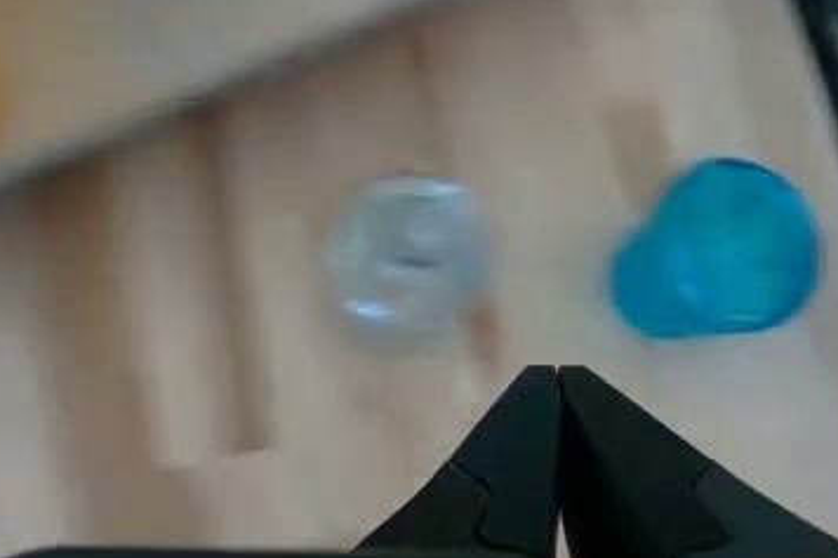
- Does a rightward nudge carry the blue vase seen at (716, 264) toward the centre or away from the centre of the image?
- Away from the centre.
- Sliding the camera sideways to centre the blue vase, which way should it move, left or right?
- Right.
